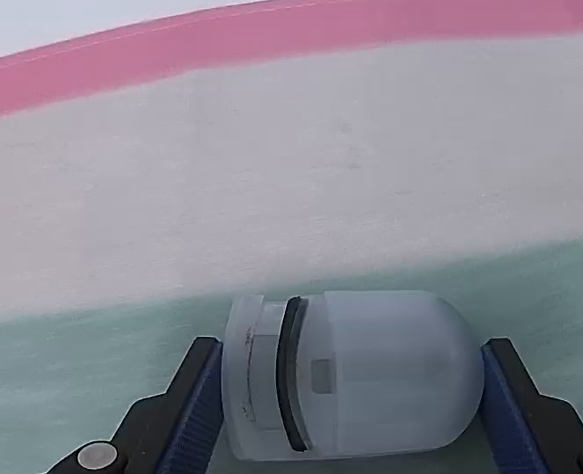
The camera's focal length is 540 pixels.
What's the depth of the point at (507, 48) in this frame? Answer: It's roughly 168 millimeters from the lens.
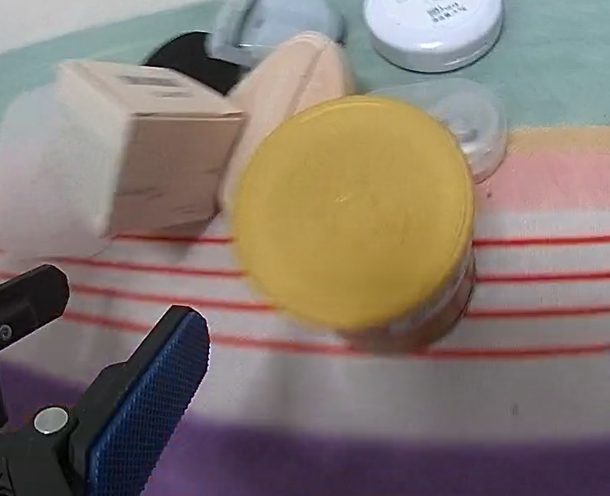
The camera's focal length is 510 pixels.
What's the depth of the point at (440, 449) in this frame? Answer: It's roughly 146 millimeters from the lens.
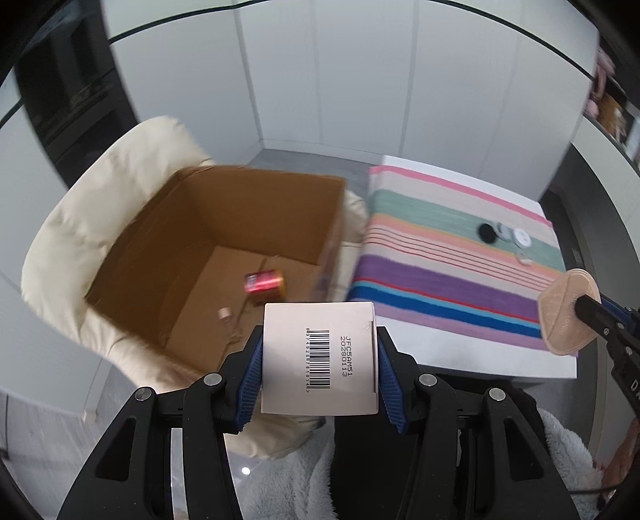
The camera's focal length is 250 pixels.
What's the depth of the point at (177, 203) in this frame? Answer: It's roughly 378 millimeters from the lens.
